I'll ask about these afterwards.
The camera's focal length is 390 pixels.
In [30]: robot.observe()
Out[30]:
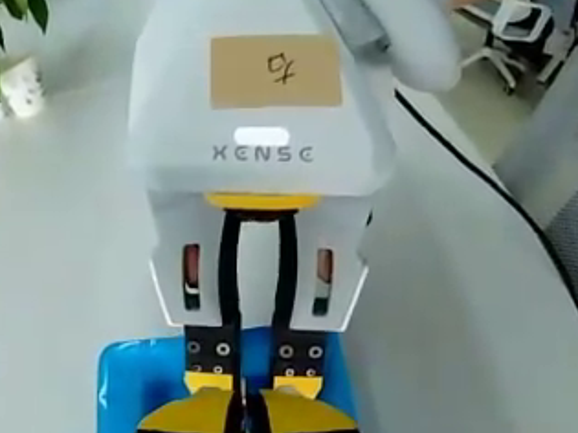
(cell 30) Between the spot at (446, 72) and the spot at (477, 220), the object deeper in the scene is the spot at (477, 220).
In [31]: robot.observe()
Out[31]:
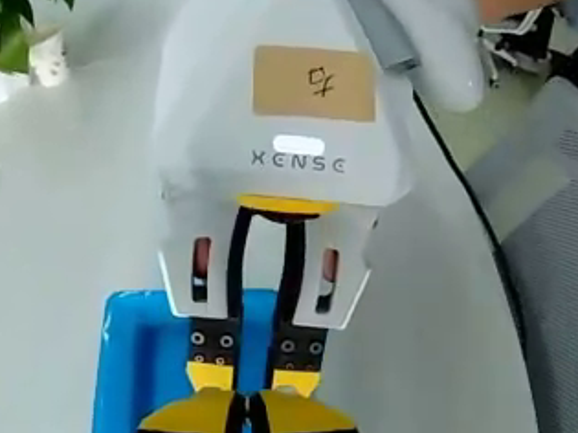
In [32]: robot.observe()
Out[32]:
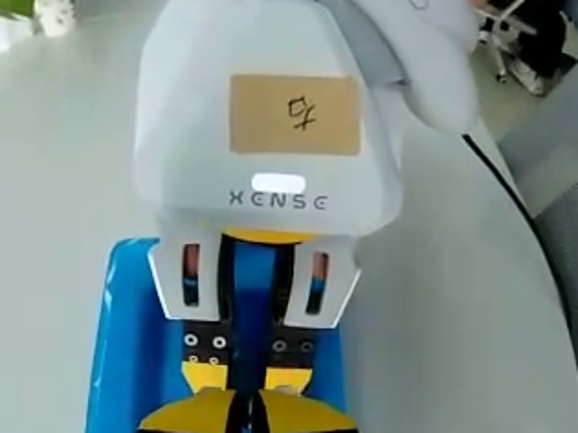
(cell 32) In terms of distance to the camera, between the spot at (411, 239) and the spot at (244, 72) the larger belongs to the spot at (411, 239).
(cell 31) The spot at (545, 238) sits 13 inches from the camera.
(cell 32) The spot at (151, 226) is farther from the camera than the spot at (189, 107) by 8 inches.
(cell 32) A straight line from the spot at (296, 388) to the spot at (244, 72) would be 6 inches long.
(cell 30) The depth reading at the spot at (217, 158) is 3 inches.
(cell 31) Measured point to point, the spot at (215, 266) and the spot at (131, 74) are 18 inches apart.
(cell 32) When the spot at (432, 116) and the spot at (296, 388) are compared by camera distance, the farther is the spot at (296, 388).
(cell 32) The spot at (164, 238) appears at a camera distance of 6 inches.
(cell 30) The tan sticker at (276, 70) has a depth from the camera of 3 inches.
